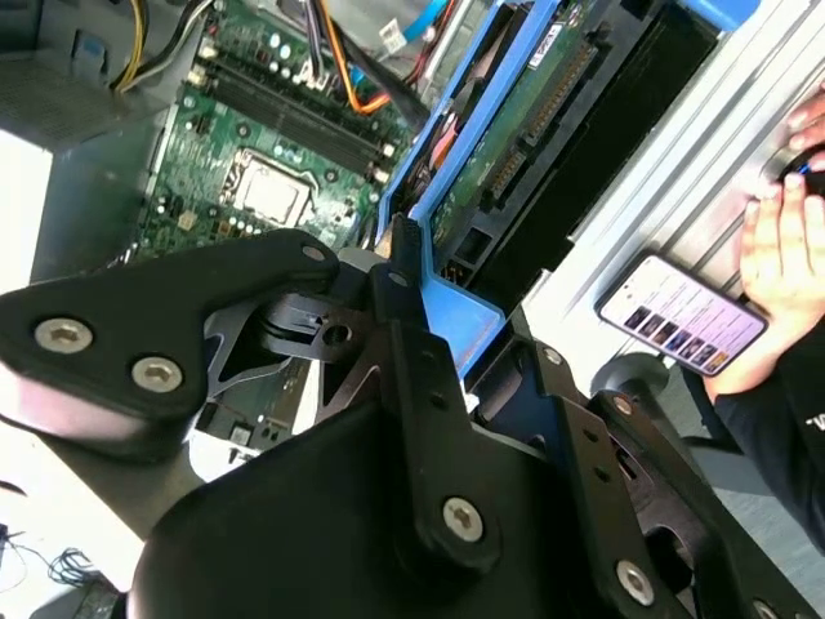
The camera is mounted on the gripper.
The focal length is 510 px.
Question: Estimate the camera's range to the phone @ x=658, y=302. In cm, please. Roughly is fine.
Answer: 48 centimetres

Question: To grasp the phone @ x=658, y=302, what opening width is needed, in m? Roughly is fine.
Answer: 0.08 metres

